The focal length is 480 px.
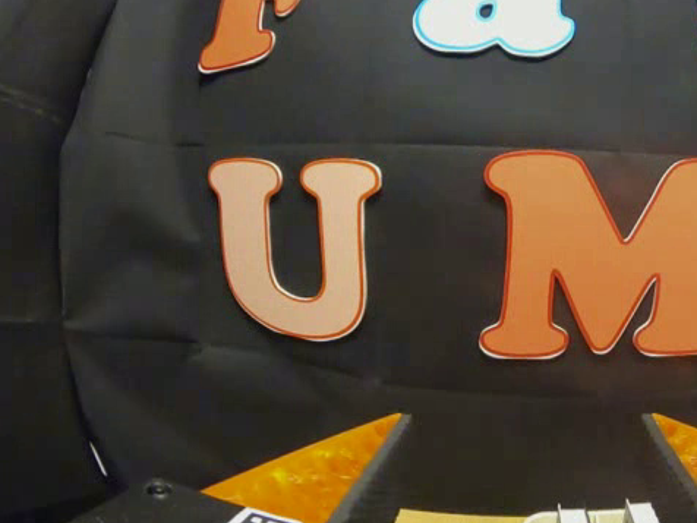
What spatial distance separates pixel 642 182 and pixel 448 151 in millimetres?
271

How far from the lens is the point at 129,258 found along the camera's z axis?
32.51 inches

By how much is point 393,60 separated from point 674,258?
525 millimetres

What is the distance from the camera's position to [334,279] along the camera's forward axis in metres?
0.718

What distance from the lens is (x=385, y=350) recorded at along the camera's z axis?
702 millimetres

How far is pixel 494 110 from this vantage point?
585 mm

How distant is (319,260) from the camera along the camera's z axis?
73.4 centimetres

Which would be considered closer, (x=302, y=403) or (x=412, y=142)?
(x=412, y=142)

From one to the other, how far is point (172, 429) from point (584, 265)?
0.862m

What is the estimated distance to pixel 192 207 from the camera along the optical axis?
2.750ft

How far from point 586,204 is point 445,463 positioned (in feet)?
1.720

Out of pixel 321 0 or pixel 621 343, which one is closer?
pixel 621 343

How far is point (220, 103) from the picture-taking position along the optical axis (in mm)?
792

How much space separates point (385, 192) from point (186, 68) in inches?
20.74

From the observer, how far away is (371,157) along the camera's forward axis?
667 mm

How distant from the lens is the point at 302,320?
75.8cm

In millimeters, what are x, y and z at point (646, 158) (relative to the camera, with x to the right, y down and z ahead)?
(386, -150, 509)

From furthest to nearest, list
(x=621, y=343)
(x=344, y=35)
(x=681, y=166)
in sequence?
(x=344, y=35) > (x=621, y=343) > (x=681, y=166)

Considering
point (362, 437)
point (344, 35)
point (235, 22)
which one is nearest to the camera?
point (362, 437)

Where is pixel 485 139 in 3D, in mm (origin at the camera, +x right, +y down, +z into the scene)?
(181, -187, 594)

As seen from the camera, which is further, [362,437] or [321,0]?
[321,0]

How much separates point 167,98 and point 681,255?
0.950 meters

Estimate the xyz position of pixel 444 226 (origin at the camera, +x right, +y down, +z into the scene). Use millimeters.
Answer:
(132, -55, 633)
